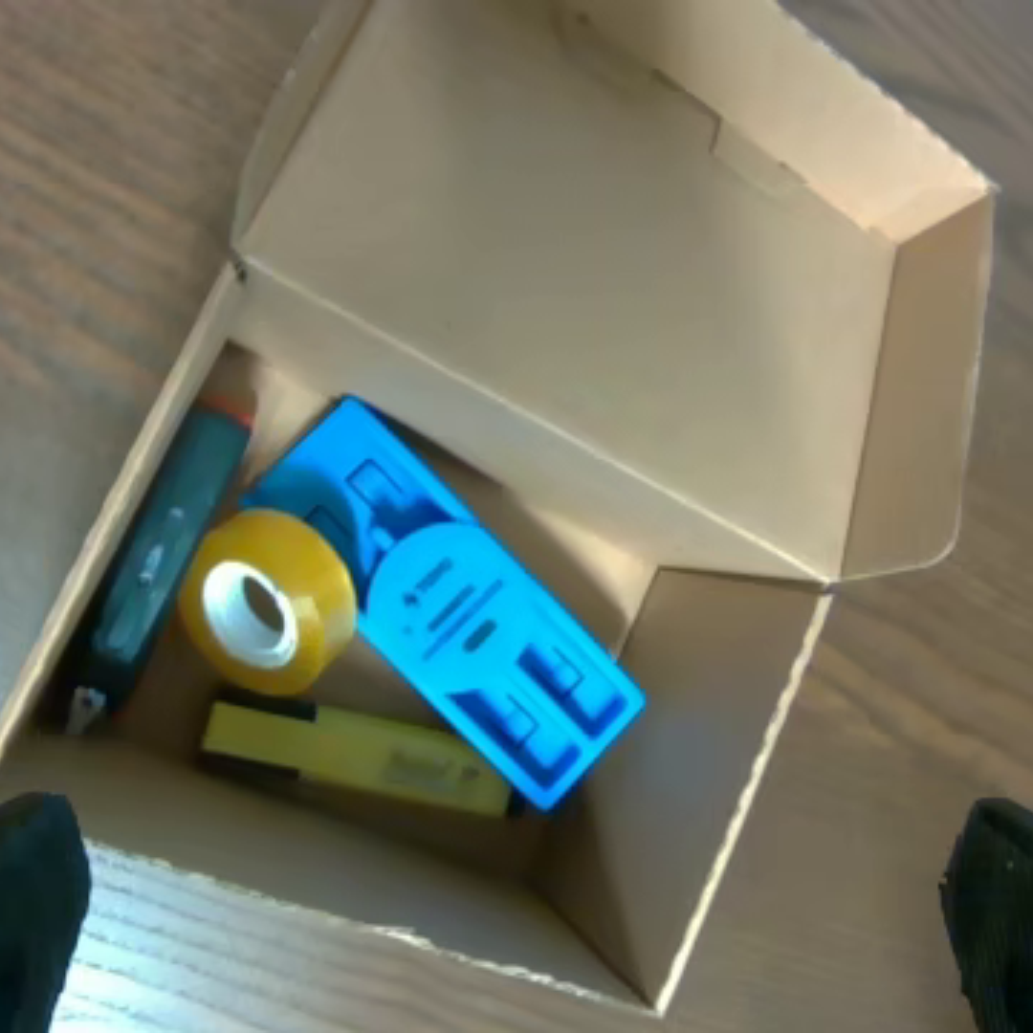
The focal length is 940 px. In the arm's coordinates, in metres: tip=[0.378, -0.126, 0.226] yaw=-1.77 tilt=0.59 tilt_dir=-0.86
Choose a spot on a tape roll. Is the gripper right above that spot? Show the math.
Tape roll: pixel (268, 589)
Where the gripper would land: (250, 623)
Error right in the image ≈ 0.005 m
Error up in the image ≈ 0.011 m
Image right, in the arm's axes = (cos(yaw), sin(yaw)) = (cos(-1.77), sin(-1.77)) = (-0.198, -0.980)
Image up, in the arm's axes = (-sin(yaw), cos(yaw)) = (0.980, -0.198)
Move = error right × image right + error up × image up = 0.005 × (-0.198, -0.980) + 0.011 × (0.980, -0.198) = (0.010, -0.007) m
Goal = tip + move = (0.378, -0.126) + (0.010, -0.007) = (0.388, -0.133) m
Length of the move = √(0.010² + (-0.007)²) = 0.012 m
Lined up (within 0.02 m)? 0.012 < 0.02, so yes
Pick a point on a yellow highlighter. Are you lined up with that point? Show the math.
Yellow highlighter: pixel (282, 741)
Where the gripper would land: (250, 623)
Error right in the image ≈ 0.012 m
Error up in the image ≈ -0.039 m
Image right, in the arm's axes = (cos(yaw), sin(yaw)) = (cos(-1.77), sin(-1.77)) = (-0.198, -0.980)
Image up, in the arm's axes = (-sin(yaw), cos(yaw)) = (0.980, -0.198)
Move = error right × image right + error up × image up = 0.012 × (-0.198, -0.980) + (-0.039) × (0.980, -0.198) = (-0.041, -0.004) m
Goal = tip + move = (0.378, -0.126) + (-0.041, -0.004) = (0.337, -0.130) m
Length of the move = √((-0.041)² + (-0.004)²) = 0.041 m
Lined up (within 0.02 m)? 0.041 ≥ 0.02, so no
